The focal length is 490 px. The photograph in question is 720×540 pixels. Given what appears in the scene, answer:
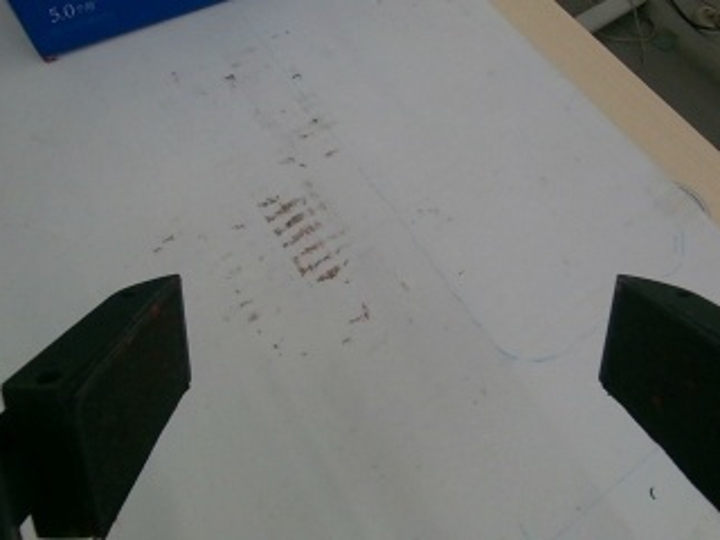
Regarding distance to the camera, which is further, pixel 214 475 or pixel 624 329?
pixel 214 475

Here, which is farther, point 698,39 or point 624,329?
point 698,39

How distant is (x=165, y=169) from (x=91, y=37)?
0.135m

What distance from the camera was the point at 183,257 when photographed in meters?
0.304

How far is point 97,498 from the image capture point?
65mm

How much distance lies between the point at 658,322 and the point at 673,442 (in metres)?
0.020

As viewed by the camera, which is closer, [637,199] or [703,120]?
[637,199]

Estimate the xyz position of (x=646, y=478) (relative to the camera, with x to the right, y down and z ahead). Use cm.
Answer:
(16.2, 11.7, 27.8)

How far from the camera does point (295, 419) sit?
27.0cm

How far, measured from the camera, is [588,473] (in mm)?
275

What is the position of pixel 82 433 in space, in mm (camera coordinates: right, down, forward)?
(-35, 21, 61)

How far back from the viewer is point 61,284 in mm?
288

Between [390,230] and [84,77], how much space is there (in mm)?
256

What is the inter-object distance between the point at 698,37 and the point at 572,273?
1617mm

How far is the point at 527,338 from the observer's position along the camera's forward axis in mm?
306

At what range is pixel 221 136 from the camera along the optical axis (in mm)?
347

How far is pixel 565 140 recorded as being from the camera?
0.380m
